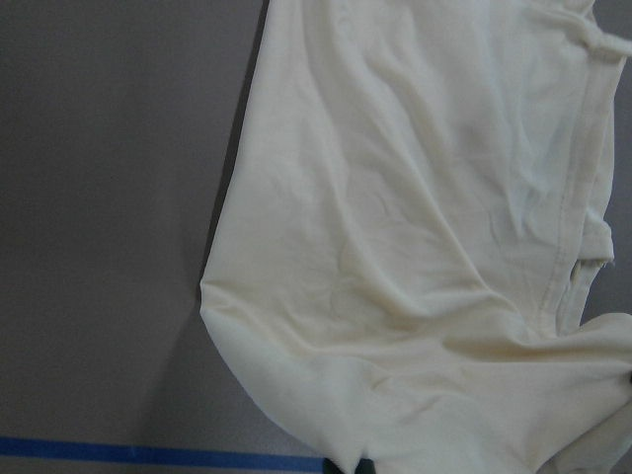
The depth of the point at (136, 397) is 262 millimetres.
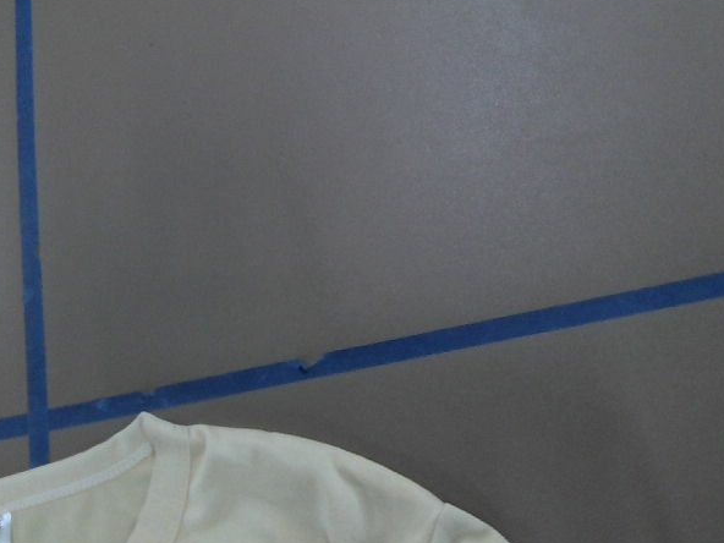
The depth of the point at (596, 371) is 233 millimetres.
